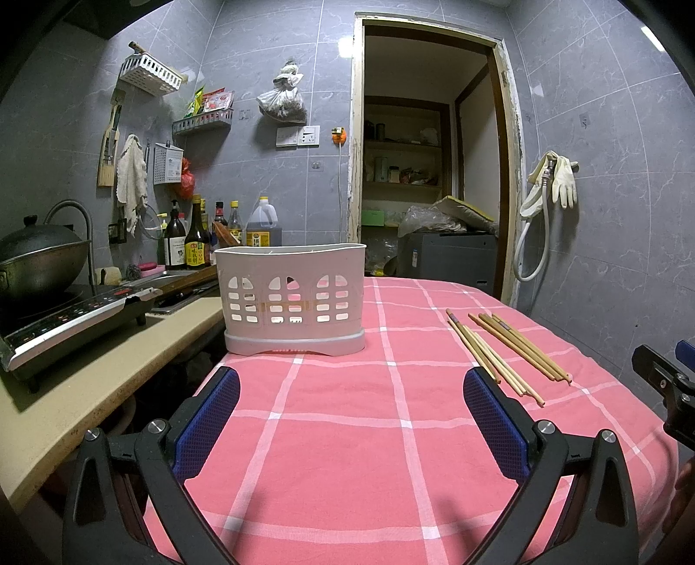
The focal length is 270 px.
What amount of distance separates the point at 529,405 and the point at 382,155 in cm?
231.8

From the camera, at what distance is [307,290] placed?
29.7cm

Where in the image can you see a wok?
(39, 260)

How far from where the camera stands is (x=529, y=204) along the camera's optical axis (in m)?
0.841

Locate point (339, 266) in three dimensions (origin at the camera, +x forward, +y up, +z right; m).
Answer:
(0.298, 0.030, -0.011)

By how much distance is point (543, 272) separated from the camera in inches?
36.82

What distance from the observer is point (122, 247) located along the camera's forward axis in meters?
0.647

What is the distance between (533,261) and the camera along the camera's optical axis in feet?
3.196

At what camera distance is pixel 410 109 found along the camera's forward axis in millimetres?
1956

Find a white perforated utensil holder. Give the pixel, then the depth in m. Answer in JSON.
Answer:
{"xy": [292, 295], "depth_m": 0.300}

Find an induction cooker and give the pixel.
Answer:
[74,321]

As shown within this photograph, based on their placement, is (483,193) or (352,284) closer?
(352,284)

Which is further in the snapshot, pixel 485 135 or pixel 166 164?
pixel 485 135

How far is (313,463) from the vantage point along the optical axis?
153mm

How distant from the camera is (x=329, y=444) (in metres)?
0.171

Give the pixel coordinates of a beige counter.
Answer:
[87,391]

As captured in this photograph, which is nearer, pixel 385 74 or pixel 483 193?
pixel 483 193

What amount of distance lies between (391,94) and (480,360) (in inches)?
94.20

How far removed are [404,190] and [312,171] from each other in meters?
1.454

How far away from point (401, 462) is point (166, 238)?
990 mm

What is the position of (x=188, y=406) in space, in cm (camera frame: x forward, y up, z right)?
(7.7, -4.1, -5.8)
